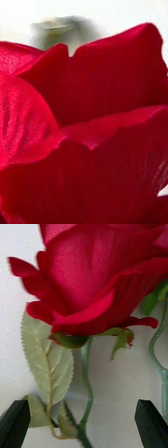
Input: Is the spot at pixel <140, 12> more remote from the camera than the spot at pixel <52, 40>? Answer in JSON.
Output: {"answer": true}
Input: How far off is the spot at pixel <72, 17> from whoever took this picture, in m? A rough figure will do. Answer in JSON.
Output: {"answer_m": 0.31}
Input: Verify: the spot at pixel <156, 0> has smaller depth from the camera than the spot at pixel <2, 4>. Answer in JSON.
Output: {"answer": false}
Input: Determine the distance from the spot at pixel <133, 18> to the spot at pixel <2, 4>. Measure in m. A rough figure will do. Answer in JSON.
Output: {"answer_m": 0.17}
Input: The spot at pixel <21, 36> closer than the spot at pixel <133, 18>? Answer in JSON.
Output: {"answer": true}
